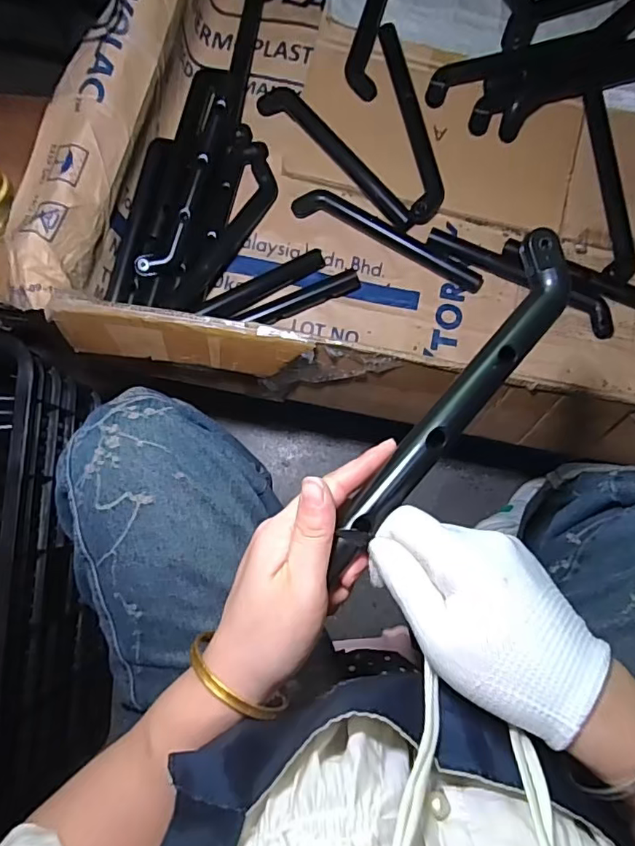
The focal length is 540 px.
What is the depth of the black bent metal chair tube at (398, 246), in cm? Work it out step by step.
Edges: (296, 198), (483, 281)
True span ≈ 25.0 cm
Span in pixels = √((483 - 296)² + (281 - 198)²) = 205 px
Distance from the camera = focal length · true span / span in pixels = 540 · 25.0 / 205 = 65.9 cm
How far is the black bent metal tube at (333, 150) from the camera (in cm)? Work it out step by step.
Edges: (259, 98), (411, 225)
True span ≈ 24.5 cm
Span in pixels = √((411 - 259)² + (225 - 98)²) = 198 px
Distance from the camera = focal length · true span / span in pixels = 540 · 24.5 / 198 = 66.8 cm
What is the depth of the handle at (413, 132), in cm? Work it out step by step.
Edges: (392, 24), (427, 223)
True span ≈ 24.9 cm
Span in pixels = √((427 - 392)² + (223 - 24)²) = 202 px
Distance from the camera = focal length · true span / span in pixels = 540 · 24.9 / 202 = 66.6 cm
